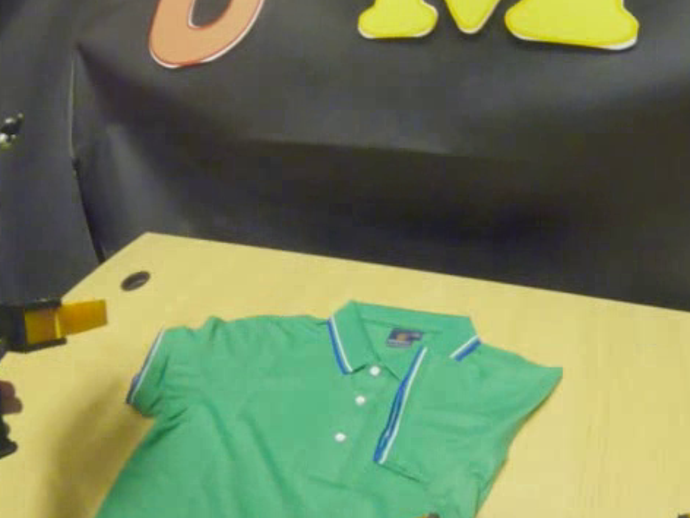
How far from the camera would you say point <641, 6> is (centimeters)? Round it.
~37 centimeters
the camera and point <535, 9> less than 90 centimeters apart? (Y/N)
Y
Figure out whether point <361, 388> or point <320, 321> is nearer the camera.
point <361, 388>
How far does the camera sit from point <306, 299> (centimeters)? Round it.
~63 centimeters
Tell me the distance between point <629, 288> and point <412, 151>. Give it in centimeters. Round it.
~36 centimeters
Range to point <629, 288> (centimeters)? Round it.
~54 centimeters
